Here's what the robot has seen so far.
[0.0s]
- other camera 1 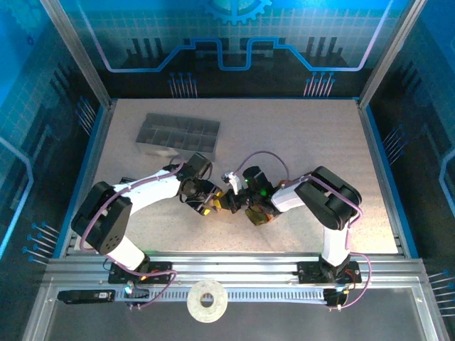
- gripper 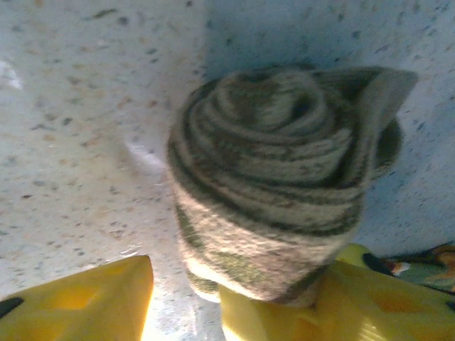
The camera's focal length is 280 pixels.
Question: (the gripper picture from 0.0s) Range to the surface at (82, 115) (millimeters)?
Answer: 76 millimeters

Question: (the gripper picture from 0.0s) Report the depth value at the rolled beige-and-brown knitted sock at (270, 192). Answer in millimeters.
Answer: 59 millimeters

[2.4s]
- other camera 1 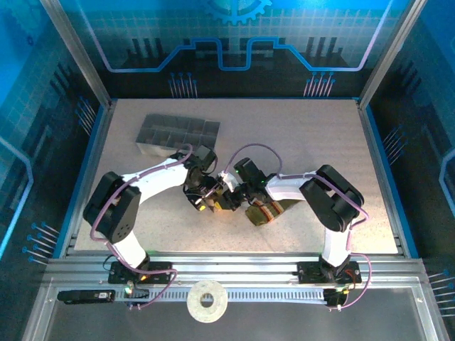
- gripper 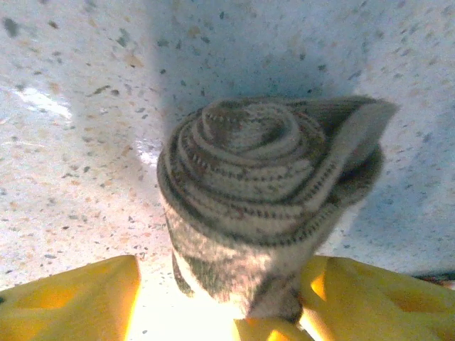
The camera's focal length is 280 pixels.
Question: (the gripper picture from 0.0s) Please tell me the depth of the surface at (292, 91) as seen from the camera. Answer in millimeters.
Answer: 66 millimeters

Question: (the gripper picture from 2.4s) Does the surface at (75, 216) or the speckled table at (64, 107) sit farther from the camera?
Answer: The surface at (75, 216)

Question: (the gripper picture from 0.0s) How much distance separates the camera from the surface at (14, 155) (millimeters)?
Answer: 78 millimeters

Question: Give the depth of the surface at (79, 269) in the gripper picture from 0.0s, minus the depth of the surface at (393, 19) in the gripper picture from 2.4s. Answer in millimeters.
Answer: 32 millimeters

